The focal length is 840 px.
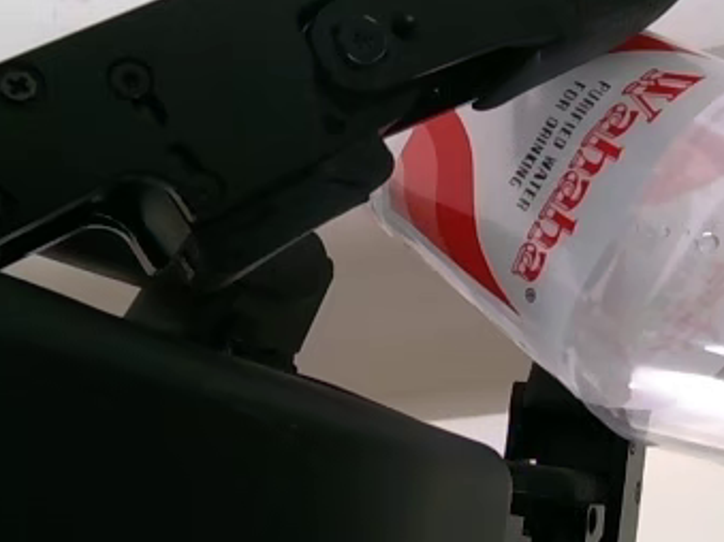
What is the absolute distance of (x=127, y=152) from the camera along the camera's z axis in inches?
3.01

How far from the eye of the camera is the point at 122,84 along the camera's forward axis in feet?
0.25

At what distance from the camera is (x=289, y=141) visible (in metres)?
0.08

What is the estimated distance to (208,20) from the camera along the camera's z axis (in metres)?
0.08

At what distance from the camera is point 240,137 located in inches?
3.15

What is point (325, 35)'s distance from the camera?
83mm

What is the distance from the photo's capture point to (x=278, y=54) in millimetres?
82
